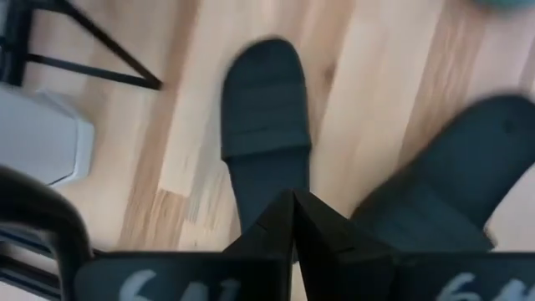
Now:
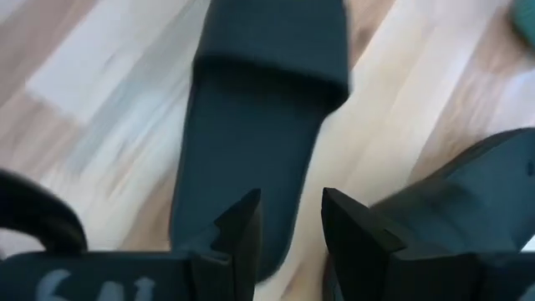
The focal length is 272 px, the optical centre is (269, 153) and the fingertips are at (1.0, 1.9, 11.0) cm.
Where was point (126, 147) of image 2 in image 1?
[211, 202]
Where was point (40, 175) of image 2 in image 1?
[180, 229]
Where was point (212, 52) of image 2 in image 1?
[229, 155]
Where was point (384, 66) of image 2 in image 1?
[351, 88]
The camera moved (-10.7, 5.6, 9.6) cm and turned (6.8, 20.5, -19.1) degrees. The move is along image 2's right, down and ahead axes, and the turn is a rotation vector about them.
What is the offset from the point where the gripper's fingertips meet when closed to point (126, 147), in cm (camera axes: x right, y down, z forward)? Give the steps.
In image 1: (211, 202)
Lens distortion: small
With the camera's turn undone = (211, 202) rotated by (-6.8, -20.5, 19.1) degrees = (71, 203)
Shift in y = 203 - 147 = 56 px
Pixels from centre = 203 - 153 = 50 px
Depth = (focal length * move down - pixels from centre * move ahead) / shift = (272 * 5.6 - 50 * 9.6) / 56 = (1523.2 - 480) / 56 = 1043.2 / 56 = 18.6 cm
Right of the camera = (x - centre x) * depth / focal length = (126 - 269) * 18.6 / 272 = -9.8 cm
Down from the camera = (y - centre y) * depth / focal length = (147 - 153) * 18.6 / 272 = -0.4 cm
From the fingertips = (right, down, depth) - fingertips = (-9.8, -0.4, 18.6) - (1.0, 1.9, 11.0) = (-10.8, -2.3, 7.6) cm
If I closed now, would that point be between the fingertips? no
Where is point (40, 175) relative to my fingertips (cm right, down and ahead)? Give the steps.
In image 1: (180, 229)
Lens distortion: small
With the camera's turn undone = (180, 229) rotated by (-6.8, -20.5, 19.1) degrees = (12, 225)
Shift in y = 225 - 175 = 50 px
Pixels from centre = 225 - 153 = 72 px
Depth = (focal length * move down - pixels from centre * move ahead) / shift = (272 * 5.6 - 72 * 9.6) / 50 = (1523.2 - 691.2) / 50 = 832 / 50 = 16.6 cm
Right of the camera ~ -14.2 cm
Down from the camera ~ 1.4 cm
From the fingertips = (right, down, depth) - fingertips = (-14.2, 1.4, 16.6) - (1.0, 1.9, 11.0) = (-15.2, -0.5, 5.6) cm
If I closed now, would that point be between the fingertips? no
